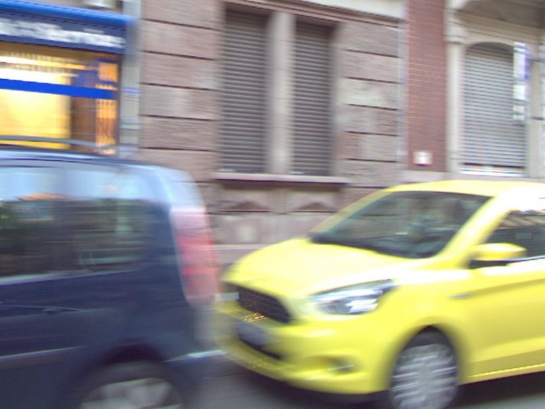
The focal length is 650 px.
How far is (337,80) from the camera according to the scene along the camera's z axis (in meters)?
8.97

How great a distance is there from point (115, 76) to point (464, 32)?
19.2 ft

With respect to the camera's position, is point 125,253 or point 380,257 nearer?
point 125,253

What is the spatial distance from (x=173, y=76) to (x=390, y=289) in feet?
13.6

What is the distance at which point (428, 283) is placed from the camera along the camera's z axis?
4.46 m

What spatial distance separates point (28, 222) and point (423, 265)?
2.61 metres

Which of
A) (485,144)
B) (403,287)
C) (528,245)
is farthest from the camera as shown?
(485,144)

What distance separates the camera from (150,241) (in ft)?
10.9

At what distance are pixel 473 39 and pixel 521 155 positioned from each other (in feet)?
6.70

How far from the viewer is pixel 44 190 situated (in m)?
3.02

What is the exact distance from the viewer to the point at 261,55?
331 inches

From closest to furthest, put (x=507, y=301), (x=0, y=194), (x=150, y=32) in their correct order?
(x=0, y=194), (x=507, y=301), (x=150, y=32)

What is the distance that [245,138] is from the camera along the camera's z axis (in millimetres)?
8329

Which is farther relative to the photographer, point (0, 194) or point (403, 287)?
point (403, 287)

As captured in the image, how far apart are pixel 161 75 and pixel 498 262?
4120mm

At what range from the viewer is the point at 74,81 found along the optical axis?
6.93m

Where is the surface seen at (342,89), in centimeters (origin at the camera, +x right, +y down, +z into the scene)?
(89, -147, 895)

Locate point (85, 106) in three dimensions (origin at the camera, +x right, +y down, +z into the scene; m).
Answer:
(-2.32, -1.17, 7.84)

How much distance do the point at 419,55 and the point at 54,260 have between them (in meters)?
8.02

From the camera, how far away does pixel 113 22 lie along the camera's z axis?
22.8ft

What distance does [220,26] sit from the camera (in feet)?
26.5

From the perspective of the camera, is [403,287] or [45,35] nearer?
[403,287]

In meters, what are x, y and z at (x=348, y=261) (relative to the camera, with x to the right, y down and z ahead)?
(0.48, 0.36, 4.49)
